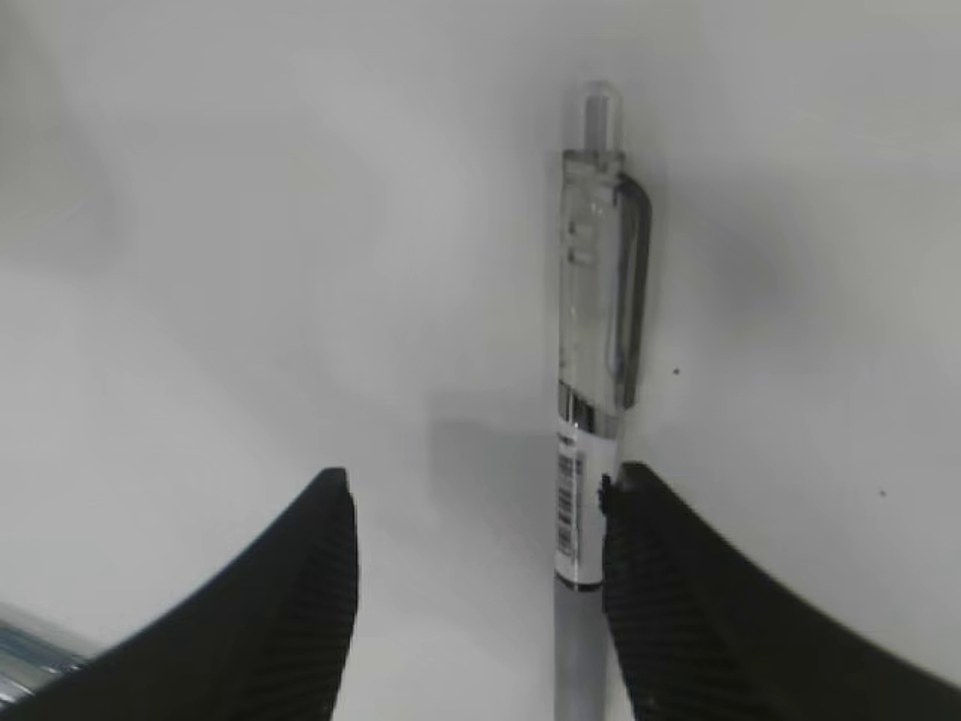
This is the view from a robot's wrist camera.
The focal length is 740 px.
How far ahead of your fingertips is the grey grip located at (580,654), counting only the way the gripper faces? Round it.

1cm

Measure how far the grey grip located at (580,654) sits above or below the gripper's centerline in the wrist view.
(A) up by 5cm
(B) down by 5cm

B

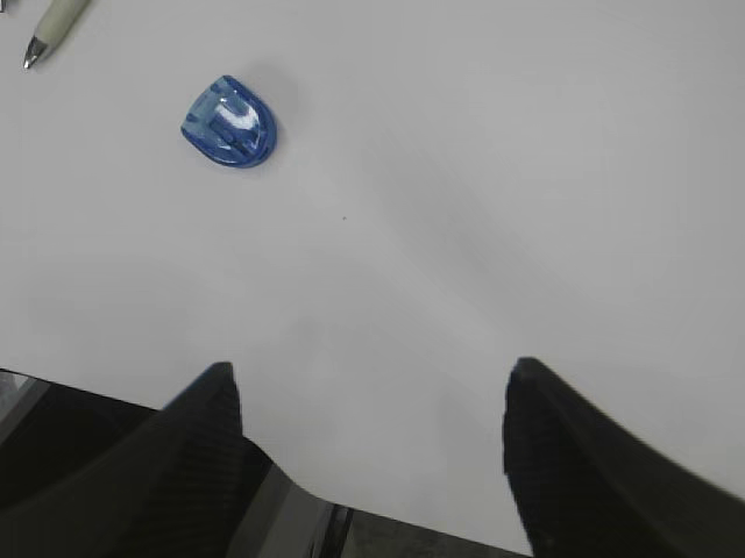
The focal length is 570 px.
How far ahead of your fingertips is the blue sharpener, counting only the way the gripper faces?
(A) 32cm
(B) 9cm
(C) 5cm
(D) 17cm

D

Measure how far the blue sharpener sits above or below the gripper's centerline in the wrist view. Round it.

up by 2cm

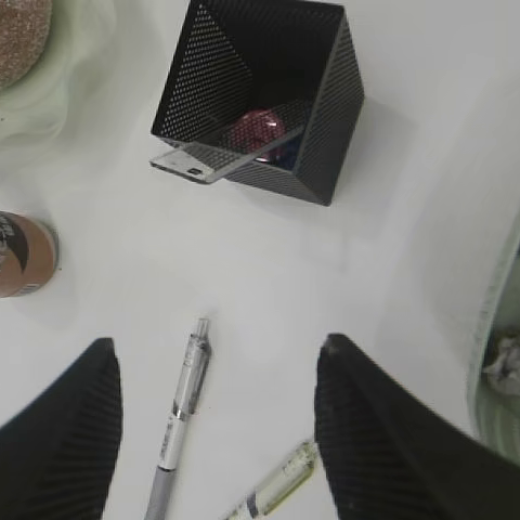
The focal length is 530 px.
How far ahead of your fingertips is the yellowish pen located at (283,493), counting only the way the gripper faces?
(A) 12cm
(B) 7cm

A

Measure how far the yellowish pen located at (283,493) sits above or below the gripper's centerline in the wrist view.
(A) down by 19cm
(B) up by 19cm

A

